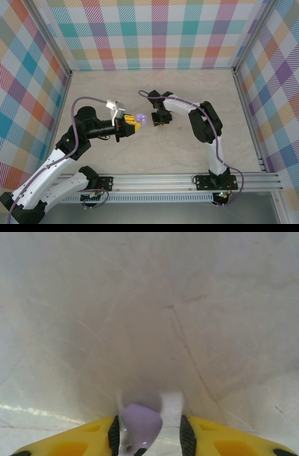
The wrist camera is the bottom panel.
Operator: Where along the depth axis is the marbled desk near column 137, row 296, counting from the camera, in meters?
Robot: Roughly 0.070 m.
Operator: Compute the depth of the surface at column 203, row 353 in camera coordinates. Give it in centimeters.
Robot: I'd estimate 7.7 cm.
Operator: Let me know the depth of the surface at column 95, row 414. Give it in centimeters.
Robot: Depth: 9.3 cm.
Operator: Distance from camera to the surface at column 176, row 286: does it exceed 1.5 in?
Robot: Yes
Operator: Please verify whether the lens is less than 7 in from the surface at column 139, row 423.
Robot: Yes
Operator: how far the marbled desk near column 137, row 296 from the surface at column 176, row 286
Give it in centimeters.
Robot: Roughly 1.3 cm in a straight line.
